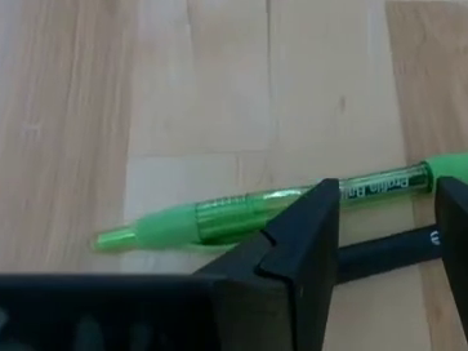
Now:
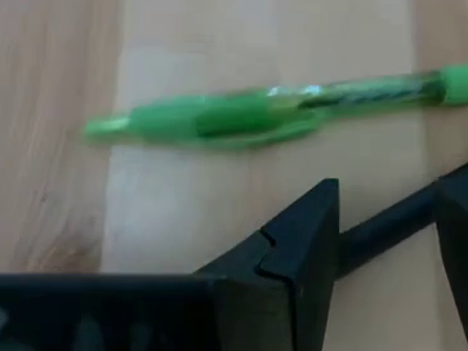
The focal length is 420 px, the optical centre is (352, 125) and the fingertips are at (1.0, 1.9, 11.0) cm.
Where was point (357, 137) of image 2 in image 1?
[352, 233]
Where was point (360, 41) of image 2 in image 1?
[351, 138]
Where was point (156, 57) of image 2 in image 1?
[161, 165]
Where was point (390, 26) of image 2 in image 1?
[378, 121]
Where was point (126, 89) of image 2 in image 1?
[135, 199]
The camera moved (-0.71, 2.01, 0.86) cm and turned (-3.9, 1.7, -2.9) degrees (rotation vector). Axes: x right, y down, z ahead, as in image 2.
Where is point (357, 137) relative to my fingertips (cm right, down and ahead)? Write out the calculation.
In image 1: (352, 233)
Lens distortion: small
With the camera's turn undone = (352, 233) rotated by (3.9, -1.7, 2.9) degrees = (335, 203)
Parallax in y = 203 - 137 = 66 px
Pixels from centre = 203 - 125 = 78 px
Depth = (focal length * move down - pixels from centre * move ahead) / parallax = (420 * 2.01 - 78 * 0.86) / 66 = (844.2 - 67.08) / 66 = 777.12 / 66 = 11.8 cm
Right of the camera = (x - centre x) * depth / focal length = (357 - 352) * 11.8 / 420 = 0.1 cm
Down from the camera = (y - centre y) * depth / focal length = (137 - 125) * 11.8 / 420 = 0.3 cm
From the fingertips = (right, down, depth) - fingertips = (0.1, 0.3, 11.8) - (1.0, 1.9, 11.0) = (-0.9, -1.6, 0.8) cm
Between the fingers? maybe
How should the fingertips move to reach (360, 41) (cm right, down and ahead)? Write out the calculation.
In image 1: (351, 138)
Lens distortion: small
With the camera's turn undone = (351, 138) rotated by (3.9, -1.7, 2.9) degrees = (339, 109)
Parallax in y = 109 - 41 = 68 px
Pixels from centre = 109 - 125 = -16 px
Depth = (focal length * move down - pixels from centre * move ahead) / parallax = (420 * 2.01 - (-16) * 0.86) / 68 = (844.2 - (-13.76)) / 68 = 857.96 / 68 = 12.6 cm
Right of the camera = (x - centre x) * depth / focal length = (360 - 352) * 12.6 / 420 = 0.2 cm
Down from the camera = (y - centre y) * depth / focal length = (41 - 125) * 12.6 / 420 = -2.5 cm
From the fingertips = (right, down, depth) - fingertips = (0.2, -2.5, 12.6) - (1.0, 1.9, 11.0) = (-0.8, -4.4, 1.6) cm
Between the fingers? no
